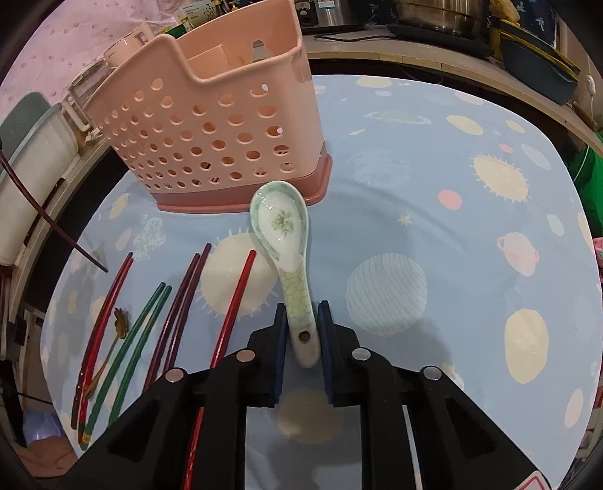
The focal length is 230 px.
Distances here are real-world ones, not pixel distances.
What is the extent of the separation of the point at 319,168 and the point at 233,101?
0.079 metres

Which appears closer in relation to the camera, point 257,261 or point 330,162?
point 257,261

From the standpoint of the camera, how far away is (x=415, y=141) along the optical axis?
184 millimetres

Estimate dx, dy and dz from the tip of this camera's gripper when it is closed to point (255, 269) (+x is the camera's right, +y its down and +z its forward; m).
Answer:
(-0.032, -0.026, 0.021)

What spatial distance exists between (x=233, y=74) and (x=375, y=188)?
0.402ft

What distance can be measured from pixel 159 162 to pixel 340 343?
180 mm

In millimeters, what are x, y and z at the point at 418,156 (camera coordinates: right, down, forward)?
(100, -84, 172)

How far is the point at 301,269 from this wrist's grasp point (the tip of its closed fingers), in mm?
28

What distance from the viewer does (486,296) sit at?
4.15 inches

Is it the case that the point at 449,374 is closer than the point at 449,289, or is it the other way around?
the point at 449,374

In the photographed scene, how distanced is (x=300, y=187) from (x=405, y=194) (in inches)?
3.00

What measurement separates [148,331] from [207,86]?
6.79 inches

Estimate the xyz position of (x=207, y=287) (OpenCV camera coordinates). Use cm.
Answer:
(-6.7, 2.4, 15.3)

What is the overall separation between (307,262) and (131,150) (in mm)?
174

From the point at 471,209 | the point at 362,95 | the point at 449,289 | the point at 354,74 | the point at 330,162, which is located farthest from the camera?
the point at 354,74

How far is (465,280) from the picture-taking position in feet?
0.374

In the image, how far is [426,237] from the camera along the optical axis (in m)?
0.134

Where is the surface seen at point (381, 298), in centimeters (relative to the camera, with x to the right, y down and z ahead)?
(4.3, 2.5, 12.3)

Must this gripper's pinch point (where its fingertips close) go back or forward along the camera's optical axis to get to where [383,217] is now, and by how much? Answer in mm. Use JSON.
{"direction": "forward", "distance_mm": 19}

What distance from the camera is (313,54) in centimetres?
33.9

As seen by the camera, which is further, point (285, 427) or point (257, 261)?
point (257, 261)

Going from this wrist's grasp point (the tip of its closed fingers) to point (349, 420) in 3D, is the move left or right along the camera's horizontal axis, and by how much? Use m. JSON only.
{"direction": "right", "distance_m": 0.022}

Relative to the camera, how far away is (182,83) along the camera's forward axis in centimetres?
8.9

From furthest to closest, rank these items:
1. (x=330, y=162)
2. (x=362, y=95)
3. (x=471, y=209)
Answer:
(x=362, y=95) → (x=330, y=162) → (x=471, y=209)

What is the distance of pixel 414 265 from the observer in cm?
12.7

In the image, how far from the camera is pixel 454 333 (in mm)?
102

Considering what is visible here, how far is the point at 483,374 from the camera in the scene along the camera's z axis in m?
0.085
